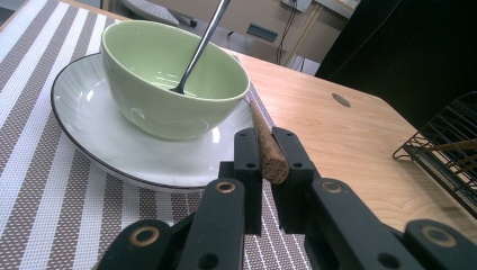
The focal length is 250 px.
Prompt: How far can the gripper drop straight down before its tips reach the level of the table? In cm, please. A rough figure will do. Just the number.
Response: 9

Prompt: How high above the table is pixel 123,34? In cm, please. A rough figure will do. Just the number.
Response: 7

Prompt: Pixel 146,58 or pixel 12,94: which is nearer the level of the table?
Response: pixel 12,94

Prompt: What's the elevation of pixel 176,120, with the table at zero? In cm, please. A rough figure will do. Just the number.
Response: 5

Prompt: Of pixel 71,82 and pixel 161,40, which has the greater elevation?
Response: pixel 161,40

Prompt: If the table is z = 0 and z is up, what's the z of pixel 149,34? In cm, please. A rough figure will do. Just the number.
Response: 7

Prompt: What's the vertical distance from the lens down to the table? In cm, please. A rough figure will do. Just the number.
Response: 16

